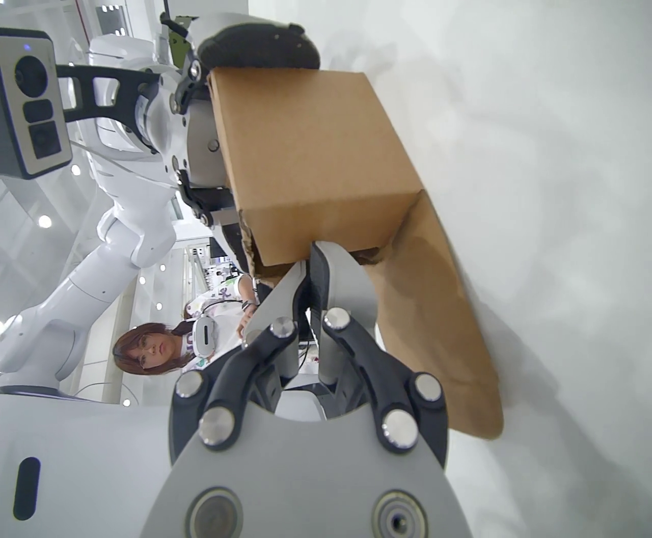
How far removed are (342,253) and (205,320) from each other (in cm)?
101.6

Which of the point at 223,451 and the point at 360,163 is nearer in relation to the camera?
the point at 223,451

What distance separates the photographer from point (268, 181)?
0.100m

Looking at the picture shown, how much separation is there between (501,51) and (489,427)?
0.137 m

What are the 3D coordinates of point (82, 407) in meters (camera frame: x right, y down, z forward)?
(-0.369, 0.237, 0.339)

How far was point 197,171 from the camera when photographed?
15.8 centimetres

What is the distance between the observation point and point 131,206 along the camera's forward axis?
394 millimetres

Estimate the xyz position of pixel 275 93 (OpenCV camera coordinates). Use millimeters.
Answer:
(-23, -81, 119)

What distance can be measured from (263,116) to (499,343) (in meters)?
0.137

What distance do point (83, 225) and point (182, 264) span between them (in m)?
2.042

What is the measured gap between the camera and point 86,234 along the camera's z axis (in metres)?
4.621

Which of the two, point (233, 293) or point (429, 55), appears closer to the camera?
point (429, 55)

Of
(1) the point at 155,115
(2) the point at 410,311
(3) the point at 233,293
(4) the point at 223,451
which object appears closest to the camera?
(4) the point at 223,451

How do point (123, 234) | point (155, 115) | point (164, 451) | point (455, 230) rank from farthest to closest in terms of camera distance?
1. point (123, 234)
2. point (164, 451)
3. point (155, 115)
4. point (455, 230)

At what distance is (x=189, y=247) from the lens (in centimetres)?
610.4

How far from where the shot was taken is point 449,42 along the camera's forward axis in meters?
0.081

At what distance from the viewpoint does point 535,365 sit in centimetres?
7.3

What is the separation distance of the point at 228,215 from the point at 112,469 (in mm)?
417

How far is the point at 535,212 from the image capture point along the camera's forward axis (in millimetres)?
67

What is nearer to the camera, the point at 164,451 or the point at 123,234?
the point at 164,451

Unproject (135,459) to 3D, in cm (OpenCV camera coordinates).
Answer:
(-27.1, 30.0, 32.2)

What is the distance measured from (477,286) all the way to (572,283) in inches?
1.26

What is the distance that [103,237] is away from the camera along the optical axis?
0.435m
